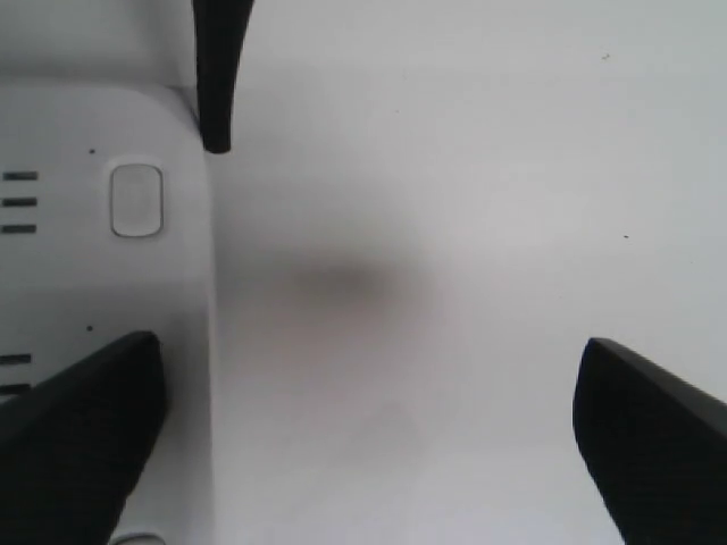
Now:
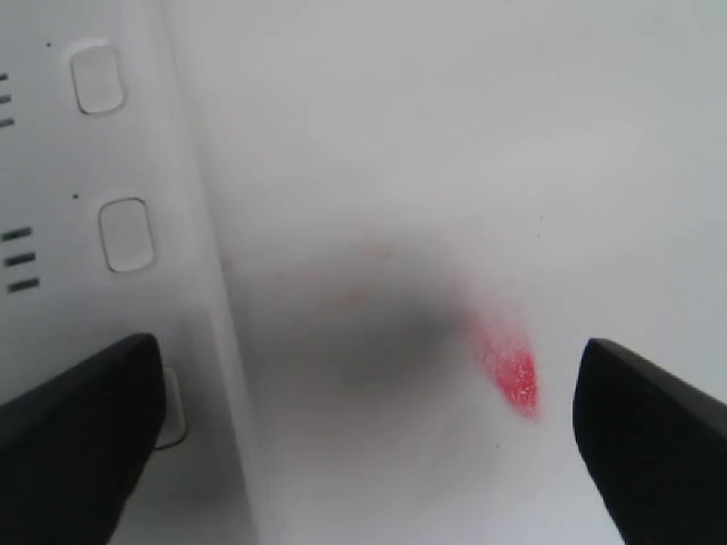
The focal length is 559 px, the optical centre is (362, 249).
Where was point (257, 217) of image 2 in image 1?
[270, 504]
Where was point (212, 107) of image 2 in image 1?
[244, 367]
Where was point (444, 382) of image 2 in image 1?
out of view
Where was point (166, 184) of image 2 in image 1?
[194, 516]
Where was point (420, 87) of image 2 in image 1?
[461, 377]
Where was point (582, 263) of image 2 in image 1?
out of view
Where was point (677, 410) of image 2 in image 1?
on the gripper
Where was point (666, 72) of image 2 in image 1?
hidden
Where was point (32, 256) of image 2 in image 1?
out of view
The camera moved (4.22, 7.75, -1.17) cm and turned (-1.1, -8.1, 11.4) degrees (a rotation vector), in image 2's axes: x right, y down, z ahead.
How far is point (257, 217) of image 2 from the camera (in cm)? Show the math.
In image 1: (270, 504)
Lens distortion: small
Corrected for the turn = (270, 504) rotated by (1.1, 8.1, -11.4) degrees = (400, 495)
Shift in y = 495 - 217 = 278 px
Pixels from centre = 495 - 249 = 246 px
Depth = (focal length * move down - pixels from centre * move ahead) / shift = (559 * 7.75 - 246 * (-1.17)) / 278 = (4332.25 - (-287.82)) / 278 = 4620.07 / 278 = 16.6 cm
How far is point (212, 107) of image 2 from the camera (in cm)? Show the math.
In image 1: (244, 367)
Lens distortion: small
Corrected for the turn = (244, 367) rotated by (1.1, 8.1, -11.4) degrees = (348, 367)
Shift in y = 367 - 107 = 260 px
Pixels from centre = 367 - 249 = 118 px
Depth = (focal length * move down - pixels from centre * move ahead) / shift = (559 * 7.75 - 118 * (-1.17)) / 260 = (4332.25 - (-138.06)) / 260 = 4470.31 / 260 = 17.2 cm
